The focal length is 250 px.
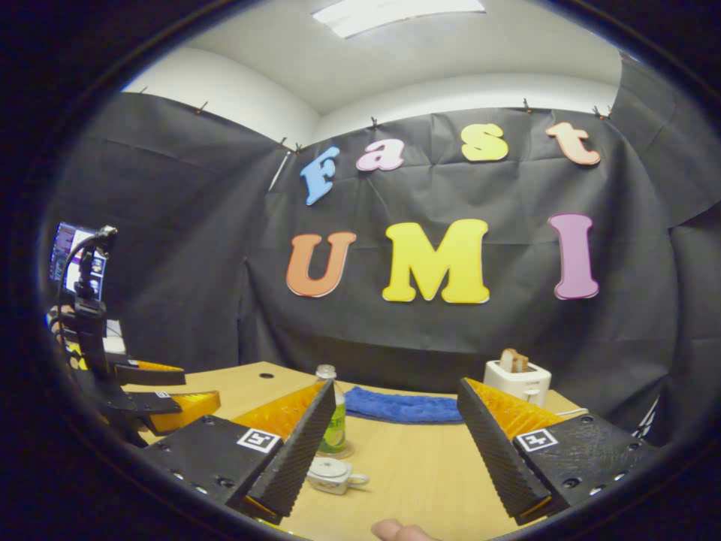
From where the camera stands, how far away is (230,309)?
0.976m

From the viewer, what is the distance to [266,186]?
49.70 inches

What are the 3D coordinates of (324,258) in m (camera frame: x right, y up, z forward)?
(-0.144, 0.056, 0.960)

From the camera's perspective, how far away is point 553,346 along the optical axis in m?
0.506

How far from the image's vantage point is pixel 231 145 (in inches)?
43.06

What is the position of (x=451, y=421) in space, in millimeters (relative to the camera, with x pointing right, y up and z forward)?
(199, -410, 441)

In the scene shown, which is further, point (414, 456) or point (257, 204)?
point (257, 204)

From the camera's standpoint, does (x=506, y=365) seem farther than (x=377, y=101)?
No

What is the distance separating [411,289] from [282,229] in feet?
2.350

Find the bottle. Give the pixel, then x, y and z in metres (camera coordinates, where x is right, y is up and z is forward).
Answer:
(338,423), at (-0.047, -0.275, 0.315)

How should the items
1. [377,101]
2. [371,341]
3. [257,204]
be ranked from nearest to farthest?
[371,341] → [257,204] → [377,101]

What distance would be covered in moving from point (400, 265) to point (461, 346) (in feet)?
1.185

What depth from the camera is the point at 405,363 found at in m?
0.704

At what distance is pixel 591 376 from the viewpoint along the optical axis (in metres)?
0.398

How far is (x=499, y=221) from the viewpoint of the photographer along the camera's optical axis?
2.238ft

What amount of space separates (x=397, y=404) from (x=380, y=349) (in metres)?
0.224

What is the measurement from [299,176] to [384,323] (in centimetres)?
102.0

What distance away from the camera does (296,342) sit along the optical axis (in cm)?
90.0

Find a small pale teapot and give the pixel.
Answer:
[331,475]
